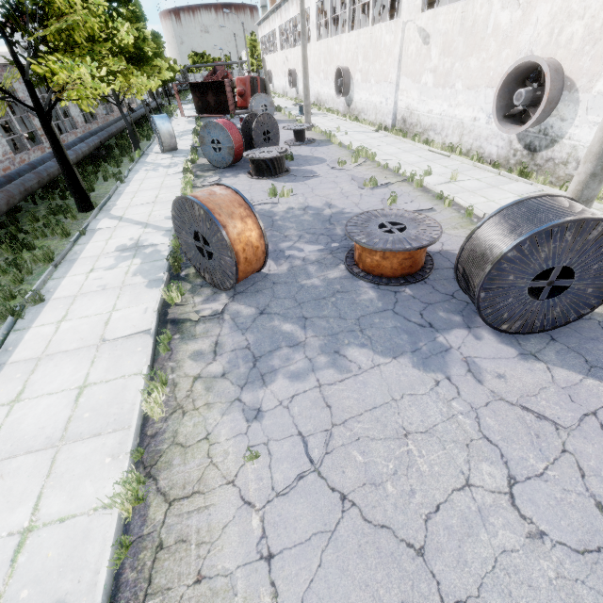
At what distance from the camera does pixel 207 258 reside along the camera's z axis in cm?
643

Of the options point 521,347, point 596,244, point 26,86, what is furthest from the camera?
point 26,86

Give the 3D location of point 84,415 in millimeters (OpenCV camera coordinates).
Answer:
(-3239, 1707, 4496)

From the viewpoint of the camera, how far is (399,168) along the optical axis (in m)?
12.5

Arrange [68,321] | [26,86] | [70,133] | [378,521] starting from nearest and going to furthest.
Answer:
[378,521]
[68,321]
[26,86]
[70,133]

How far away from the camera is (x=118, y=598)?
2887 mm

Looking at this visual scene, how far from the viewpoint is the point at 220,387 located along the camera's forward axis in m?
4.72

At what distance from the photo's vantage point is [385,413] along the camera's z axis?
4188 mm

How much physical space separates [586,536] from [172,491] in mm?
4412

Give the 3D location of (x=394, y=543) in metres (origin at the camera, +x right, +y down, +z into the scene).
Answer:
(0.94, 2.46, 3.07)

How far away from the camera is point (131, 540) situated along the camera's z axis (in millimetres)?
3244

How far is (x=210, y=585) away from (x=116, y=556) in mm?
1002

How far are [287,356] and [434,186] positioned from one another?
9.42m

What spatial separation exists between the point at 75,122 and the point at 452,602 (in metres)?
32.3

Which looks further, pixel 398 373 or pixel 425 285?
pixel 425 285

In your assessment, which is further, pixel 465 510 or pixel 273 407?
pixel 273 407

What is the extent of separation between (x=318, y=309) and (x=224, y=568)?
4087mm

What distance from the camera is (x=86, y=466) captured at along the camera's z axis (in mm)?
3900

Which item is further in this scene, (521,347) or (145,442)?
(521,347)

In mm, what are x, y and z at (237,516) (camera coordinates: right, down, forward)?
(-706, 2389, 3346)

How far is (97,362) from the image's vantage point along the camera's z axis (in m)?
5.34

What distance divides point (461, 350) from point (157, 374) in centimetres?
483

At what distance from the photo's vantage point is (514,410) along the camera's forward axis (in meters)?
4.09
